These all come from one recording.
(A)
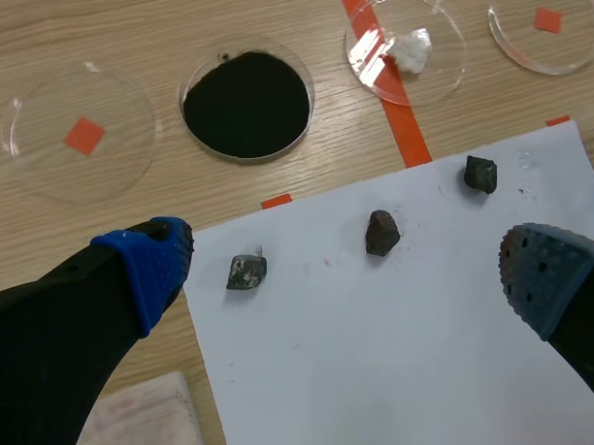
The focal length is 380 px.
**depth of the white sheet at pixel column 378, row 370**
approximately 23.0 cm

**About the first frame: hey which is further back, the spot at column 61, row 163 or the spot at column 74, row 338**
the spot at column 61, row 163

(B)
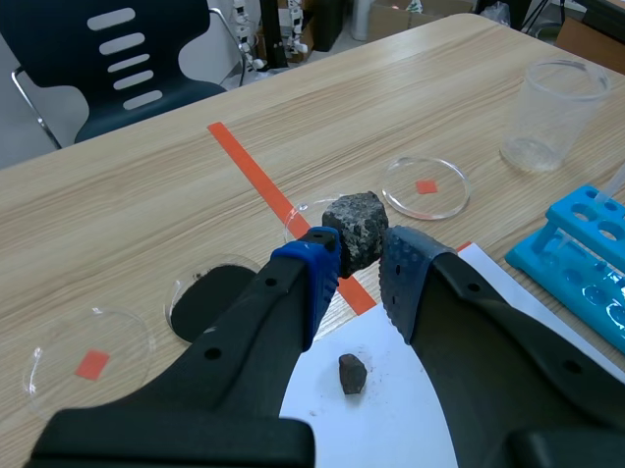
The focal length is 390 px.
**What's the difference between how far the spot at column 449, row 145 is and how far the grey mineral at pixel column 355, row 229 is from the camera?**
approximately 30.1 cm

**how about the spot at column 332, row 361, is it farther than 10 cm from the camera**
yes

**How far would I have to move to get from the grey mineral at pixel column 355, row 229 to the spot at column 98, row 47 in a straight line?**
approximately 101.2 cm

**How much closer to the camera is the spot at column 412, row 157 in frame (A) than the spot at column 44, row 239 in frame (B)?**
11.7 cm

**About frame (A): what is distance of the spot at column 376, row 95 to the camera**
approximately 26.9 cm

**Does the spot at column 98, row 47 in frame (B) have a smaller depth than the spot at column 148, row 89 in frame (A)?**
no

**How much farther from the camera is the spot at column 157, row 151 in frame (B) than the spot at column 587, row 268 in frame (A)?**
38.6 cm

